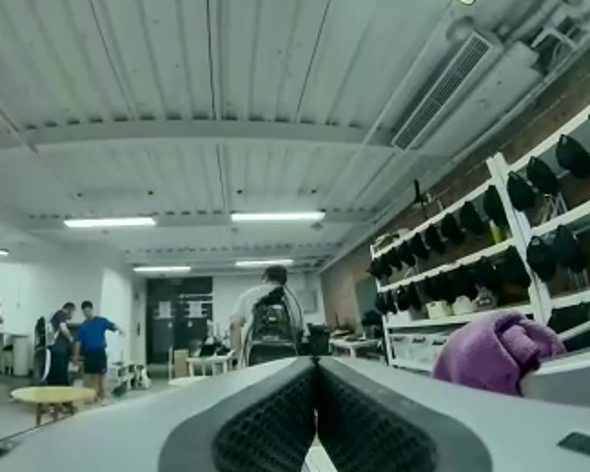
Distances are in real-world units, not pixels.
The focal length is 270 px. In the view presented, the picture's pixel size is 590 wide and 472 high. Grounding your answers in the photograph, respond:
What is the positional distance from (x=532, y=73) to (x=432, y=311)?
2.193 m

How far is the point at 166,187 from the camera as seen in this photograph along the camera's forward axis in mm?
3378

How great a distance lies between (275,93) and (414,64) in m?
1.132

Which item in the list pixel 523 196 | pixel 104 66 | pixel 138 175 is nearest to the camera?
pixel 523 196

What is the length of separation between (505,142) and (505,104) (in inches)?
14.67

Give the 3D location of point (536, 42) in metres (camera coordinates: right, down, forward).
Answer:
(1.649, -1.327, 1.240)

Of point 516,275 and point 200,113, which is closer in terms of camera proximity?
point 516,275

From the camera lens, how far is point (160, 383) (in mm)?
4944

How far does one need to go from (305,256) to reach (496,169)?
4087 mm

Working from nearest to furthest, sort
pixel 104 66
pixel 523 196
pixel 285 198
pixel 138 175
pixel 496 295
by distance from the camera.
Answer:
pixel 523 196
pixel 104 66
pixel 496 295
pixel 138 175
pixel 285 198

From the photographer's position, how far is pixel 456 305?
2.067 metres

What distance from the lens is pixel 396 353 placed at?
2925 mm

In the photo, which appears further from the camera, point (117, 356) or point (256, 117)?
point (117, 356)

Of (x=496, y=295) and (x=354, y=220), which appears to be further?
(x=354, y=220)

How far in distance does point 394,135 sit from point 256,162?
1554 mm

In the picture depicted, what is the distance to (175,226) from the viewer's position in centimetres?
410.7

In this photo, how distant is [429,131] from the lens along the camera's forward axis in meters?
2.340

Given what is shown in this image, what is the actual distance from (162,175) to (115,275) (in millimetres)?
2950

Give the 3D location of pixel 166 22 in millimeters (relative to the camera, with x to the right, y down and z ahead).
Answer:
(-852, -1368, 1417)

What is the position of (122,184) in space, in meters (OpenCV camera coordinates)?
(-2.188, -0.638, 3.157)

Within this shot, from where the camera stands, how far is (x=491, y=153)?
2242 millimetres

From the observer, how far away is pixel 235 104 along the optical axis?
221.2cm

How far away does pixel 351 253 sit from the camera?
514.6 cm
